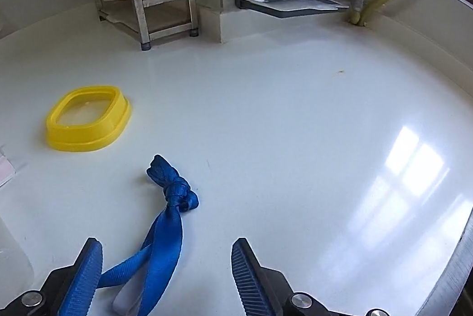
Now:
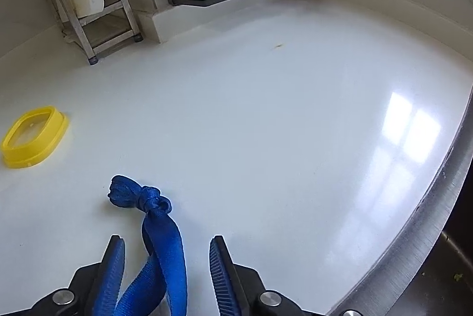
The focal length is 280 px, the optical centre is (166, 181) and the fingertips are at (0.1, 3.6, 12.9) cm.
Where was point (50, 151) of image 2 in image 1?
[113, 139]
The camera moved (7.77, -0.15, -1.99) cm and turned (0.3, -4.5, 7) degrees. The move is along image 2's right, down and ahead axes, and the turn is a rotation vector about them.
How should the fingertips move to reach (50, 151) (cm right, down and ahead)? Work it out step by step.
Same point in image 1: (113, 139)
Lens distortion: too large to triangulate
Depth ≈ 23.7 cm
Right of the camera ≈ -10.6 cm
Down from the camera ≈ -2.7 cm
From the fingertips = (right, down, depth) - fingertips = (-10.6, -2.7, 23.7) - (0.1, 3.6, 12.9) = (-10.7, -6.3, 10.8) cm
If I closed now, would that point be between the fingertips? no
